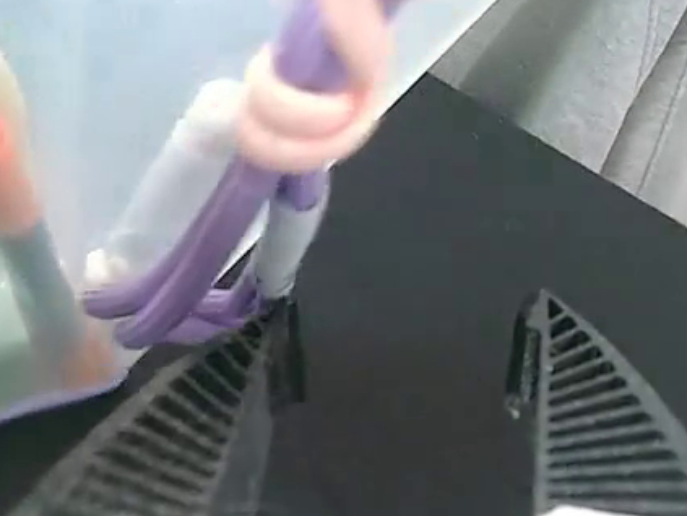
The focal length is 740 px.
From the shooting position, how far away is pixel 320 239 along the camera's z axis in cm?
32.9

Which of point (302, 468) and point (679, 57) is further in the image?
point (679, 57)

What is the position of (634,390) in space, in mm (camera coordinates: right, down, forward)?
(41, 19, 105)

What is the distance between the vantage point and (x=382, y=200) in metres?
0.361

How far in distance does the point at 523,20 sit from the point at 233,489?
59.3 centimetres

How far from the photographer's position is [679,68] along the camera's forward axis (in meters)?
0.614

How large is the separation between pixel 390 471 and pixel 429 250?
118mm

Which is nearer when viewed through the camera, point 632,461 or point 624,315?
point 632,461

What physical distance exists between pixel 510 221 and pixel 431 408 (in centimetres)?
13.6

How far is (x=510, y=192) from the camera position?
1.322 feet

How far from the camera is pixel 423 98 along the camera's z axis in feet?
1.459

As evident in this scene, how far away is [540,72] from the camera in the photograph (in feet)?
2.087

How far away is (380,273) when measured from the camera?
32.5 cm

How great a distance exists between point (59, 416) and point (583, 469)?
18.6 cm

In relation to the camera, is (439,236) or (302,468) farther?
(439,236)

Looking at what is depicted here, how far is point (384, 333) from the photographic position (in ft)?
0.994

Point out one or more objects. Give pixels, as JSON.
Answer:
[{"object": "purple cord", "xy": [187, 284]}]

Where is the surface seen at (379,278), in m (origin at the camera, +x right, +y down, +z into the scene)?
(0.016, 0.009, 0.323)
